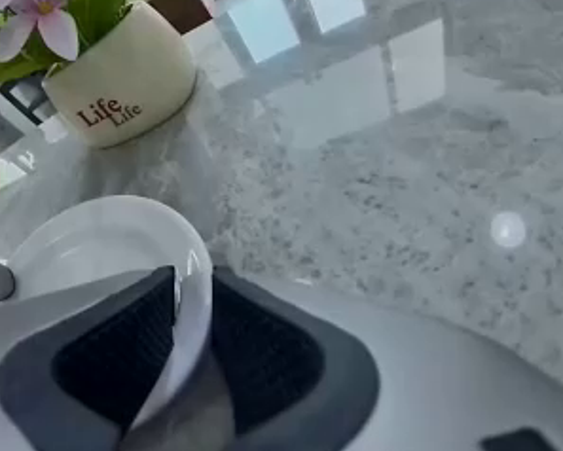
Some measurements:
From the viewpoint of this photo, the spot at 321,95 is 5.7 inches away.
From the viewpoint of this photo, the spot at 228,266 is 4.4 inches away.
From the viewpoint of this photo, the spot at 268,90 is 6.3 inches away.
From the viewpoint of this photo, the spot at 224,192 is 5.5 inches away.
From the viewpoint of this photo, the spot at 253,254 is 4.8 inches away.
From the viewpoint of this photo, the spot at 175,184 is 6.1 inches away.
